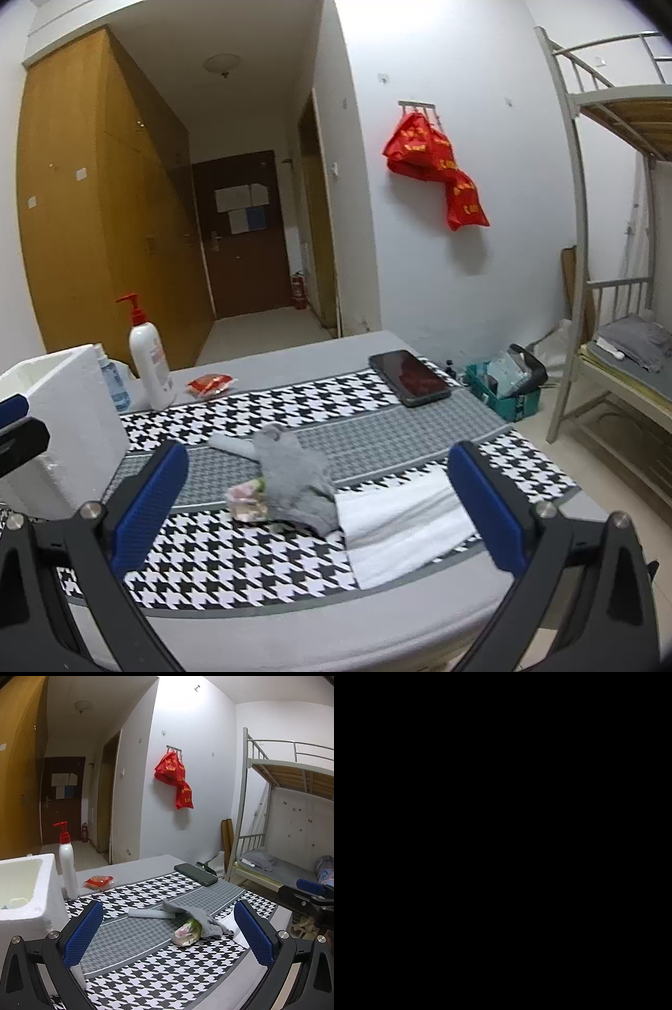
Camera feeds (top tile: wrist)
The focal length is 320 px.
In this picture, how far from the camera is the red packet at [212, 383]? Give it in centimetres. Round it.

49

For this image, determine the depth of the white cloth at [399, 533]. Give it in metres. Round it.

0.23

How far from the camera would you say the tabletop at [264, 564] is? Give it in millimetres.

210

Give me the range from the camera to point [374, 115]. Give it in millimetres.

1188

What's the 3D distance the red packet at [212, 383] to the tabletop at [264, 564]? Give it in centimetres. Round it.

33

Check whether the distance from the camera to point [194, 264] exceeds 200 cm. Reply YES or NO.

YES

